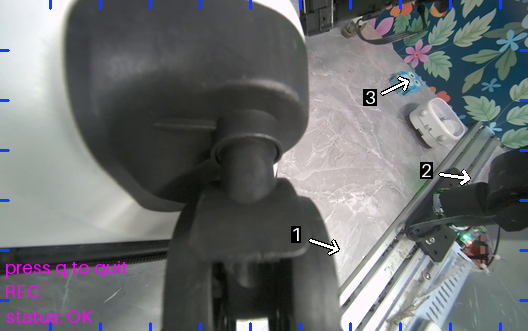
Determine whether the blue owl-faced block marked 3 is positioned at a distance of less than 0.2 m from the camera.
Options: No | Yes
No
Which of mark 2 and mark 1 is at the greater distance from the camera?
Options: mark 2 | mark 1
mark 2
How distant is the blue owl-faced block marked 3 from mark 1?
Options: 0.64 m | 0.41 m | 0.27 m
0.41 m
